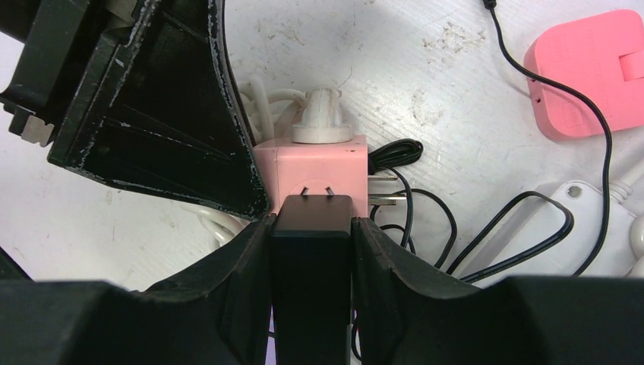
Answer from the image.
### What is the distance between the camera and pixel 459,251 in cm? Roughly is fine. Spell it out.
twenty-one centimetres

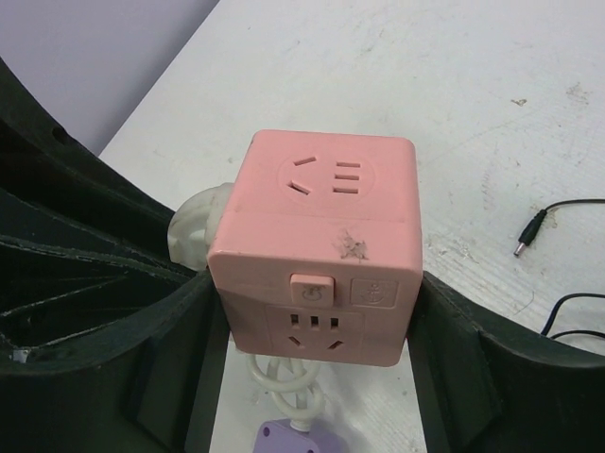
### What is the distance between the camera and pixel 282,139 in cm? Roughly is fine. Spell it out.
fourteen centimetres

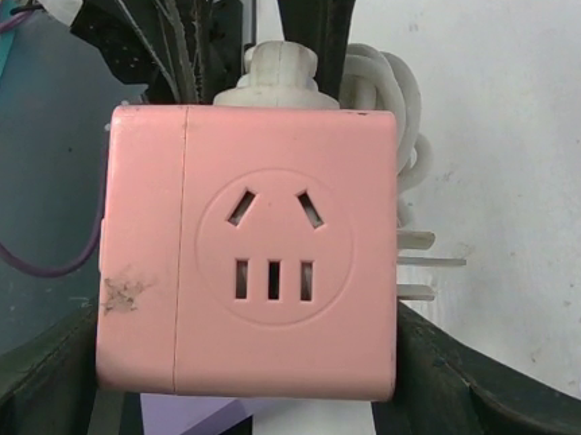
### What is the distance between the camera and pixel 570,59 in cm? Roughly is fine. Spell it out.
thirty-seven centimetres

